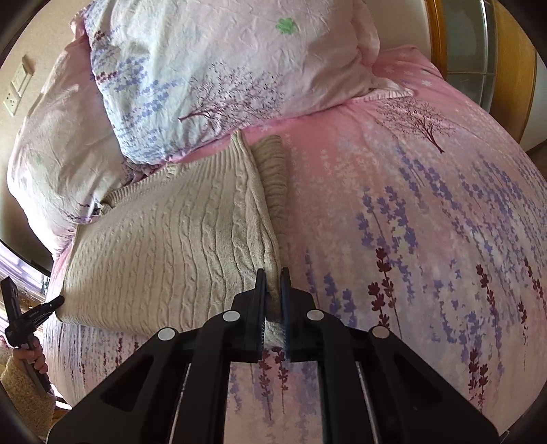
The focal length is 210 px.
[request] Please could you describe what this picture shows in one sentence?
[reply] The picture shows a partly folded beige cloth or garment on a pink floral bed sheet, with patterned pillows behind it, black gripper jaws at the bottom, and a hand with another black gripper at the lower left.
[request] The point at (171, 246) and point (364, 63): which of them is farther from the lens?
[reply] Point (364, 63).
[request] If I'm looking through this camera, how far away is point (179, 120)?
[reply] Approximately 24.0 cm.
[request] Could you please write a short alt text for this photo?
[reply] A beige piece of fabric lies on a bed with floral bedding, with black gripper jaws in front.
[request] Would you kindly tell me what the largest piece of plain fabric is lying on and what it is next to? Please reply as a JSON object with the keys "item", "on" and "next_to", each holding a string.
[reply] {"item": "beige fabric", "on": "pink floral bed sheet", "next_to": "floral pillows"}
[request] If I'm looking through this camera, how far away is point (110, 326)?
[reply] Approximately 16.2 cm.
